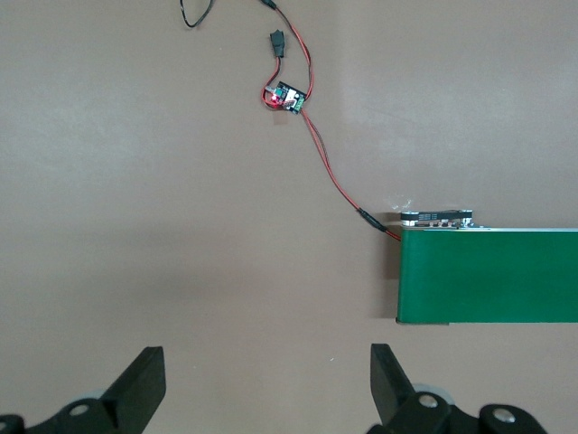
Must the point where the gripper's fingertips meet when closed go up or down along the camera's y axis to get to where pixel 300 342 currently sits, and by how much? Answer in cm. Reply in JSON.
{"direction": "down", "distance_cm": 15.6}

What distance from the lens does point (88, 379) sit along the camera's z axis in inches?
25.33

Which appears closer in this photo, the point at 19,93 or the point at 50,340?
the point at 19,93

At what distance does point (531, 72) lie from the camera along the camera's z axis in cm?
56.0

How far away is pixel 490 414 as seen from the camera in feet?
0.32

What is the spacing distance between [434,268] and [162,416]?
1.845 ft

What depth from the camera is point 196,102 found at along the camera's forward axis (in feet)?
1.87

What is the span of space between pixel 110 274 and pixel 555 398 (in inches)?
33.14

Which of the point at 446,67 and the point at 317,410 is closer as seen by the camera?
the point at 446,67

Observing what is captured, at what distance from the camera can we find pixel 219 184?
23.20 inches

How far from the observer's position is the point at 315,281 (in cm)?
61.4

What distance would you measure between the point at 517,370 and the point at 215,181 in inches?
25.27

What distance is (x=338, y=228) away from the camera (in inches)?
23.60

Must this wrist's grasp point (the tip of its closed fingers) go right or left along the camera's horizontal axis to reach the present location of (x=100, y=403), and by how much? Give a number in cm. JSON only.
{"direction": "left", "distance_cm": 4.8}

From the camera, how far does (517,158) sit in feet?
1.90

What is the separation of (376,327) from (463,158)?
32.8 centimetres

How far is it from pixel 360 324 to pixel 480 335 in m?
0.22

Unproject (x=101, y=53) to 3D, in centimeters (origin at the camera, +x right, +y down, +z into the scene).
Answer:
(-30.6, -26.9, 55.8)

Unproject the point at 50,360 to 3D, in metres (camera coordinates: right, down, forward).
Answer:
(-0.445, 0.256, 0.638)

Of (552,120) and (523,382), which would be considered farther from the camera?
(523,382)

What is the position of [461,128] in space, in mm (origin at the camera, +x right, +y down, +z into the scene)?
(281, -152, 574)

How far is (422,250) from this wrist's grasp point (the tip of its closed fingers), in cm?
42.7

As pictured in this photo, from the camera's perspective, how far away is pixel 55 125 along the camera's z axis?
575mm

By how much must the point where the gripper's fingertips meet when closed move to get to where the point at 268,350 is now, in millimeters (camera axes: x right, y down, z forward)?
(-32, 172, 469)

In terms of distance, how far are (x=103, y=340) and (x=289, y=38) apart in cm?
61.5
